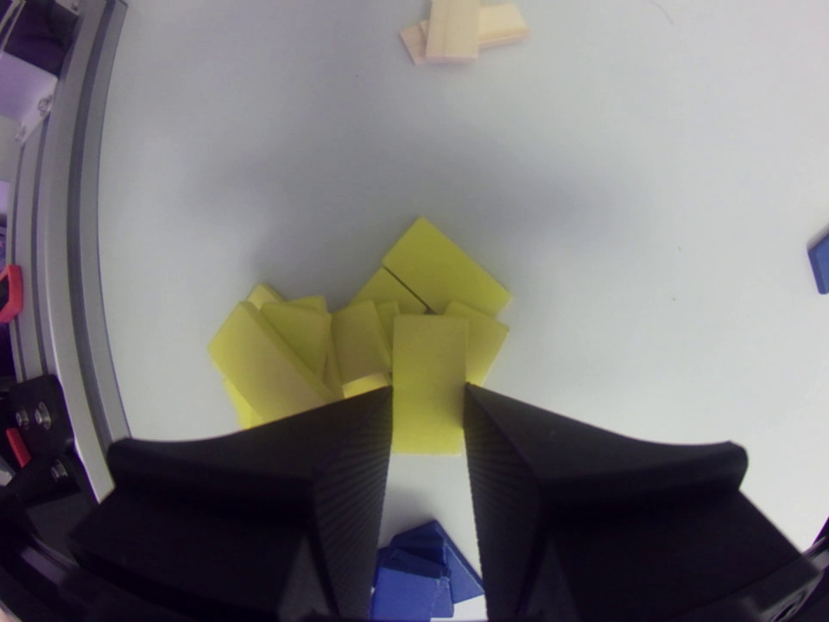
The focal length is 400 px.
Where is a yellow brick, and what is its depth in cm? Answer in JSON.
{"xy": [431, 335], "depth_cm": 12.6}
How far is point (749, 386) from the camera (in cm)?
12.0
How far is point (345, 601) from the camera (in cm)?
6.6
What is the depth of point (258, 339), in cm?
13.0
